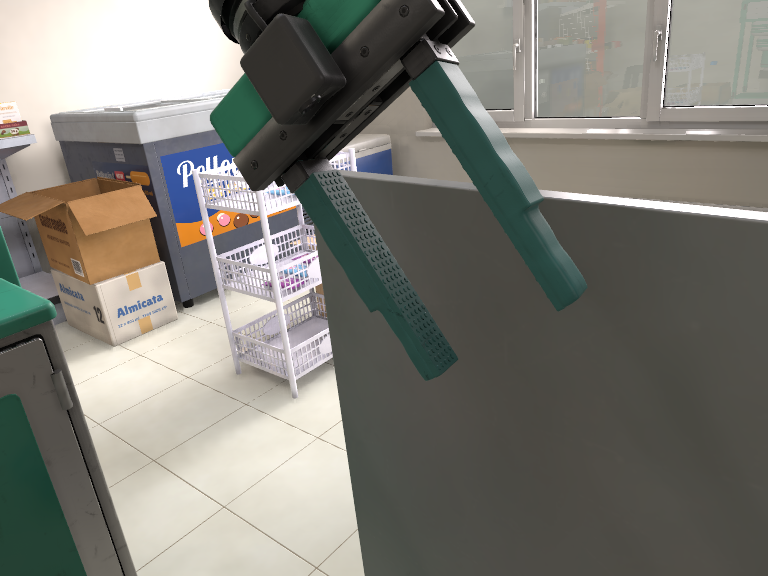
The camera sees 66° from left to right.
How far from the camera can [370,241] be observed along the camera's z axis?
305 mm

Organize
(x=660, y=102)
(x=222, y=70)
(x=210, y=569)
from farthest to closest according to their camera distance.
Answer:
(x=222, y=70) → (x=660, y=102) → (x=210, y=569)

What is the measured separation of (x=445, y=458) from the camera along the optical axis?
0.547 meters

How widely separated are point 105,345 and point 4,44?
1.388 m

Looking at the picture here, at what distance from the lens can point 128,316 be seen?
2.204 m

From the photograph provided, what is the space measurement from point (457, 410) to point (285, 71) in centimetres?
34.4

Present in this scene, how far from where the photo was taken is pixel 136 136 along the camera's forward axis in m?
2.149

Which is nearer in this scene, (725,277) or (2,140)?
(725,277)

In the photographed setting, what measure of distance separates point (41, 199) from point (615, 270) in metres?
2.207

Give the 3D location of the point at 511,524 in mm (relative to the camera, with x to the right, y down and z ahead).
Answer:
(111, 205, 513)

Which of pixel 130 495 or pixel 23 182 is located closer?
pixel 130 495

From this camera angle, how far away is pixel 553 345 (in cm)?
41.7

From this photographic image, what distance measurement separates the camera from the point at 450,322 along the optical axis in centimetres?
48.2

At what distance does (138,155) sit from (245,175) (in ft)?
6.976

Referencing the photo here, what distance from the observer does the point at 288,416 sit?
165.4cm

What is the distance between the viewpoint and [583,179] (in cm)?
314.3

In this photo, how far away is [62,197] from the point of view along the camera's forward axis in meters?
2.335

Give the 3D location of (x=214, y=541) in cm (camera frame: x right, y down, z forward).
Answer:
(-35.7, 53.4, 124.6)

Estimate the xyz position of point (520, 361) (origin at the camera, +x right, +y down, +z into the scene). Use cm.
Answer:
(10.2, 5.5, 44.4)

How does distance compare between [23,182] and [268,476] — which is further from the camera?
[23,182]

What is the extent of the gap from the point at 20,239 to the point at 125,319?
2.804 feet

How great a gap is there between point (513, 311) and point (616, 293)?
82 millimetres

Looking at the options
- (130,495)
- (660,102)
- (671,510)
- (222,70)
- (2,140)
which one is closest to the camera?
(671,510)
